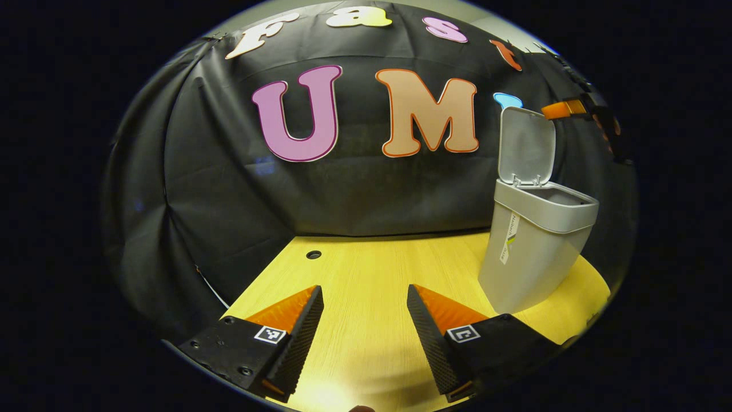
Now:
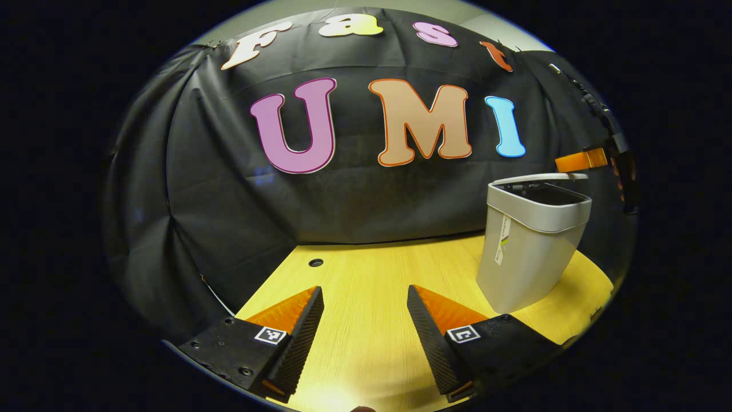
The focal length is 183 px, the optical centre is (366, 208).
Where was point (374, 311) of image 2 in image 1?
[372, 307]
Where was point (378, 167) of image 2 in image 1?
[382, 158]
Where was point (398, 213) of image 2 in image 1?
[401, 206]
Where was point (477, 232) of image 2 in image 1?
[479, 229]
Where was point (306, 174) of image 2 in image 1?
[307, 162]
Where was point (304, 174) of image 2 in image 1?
[305, 163]
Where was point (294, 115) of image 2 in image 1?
[297, 102]
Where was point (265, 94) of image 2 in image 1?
[268, 81]
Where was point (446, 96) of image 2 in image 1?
[455, 90]
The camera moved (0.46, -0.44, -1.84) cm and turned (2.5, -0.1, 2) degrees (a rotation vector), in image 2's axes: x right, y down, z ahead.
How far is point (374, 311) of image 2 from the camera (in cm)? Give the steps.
Match in image 1: (372, 307)
Lens distortion: too large to triangulate
Depth by eye ≈ 33.7 cm
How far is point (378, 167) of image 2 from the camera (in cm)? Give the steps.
Match in image 1: (382, 158)
Lens distortion: too large to triangulate
Depth by eye ≈ 50.6 cm
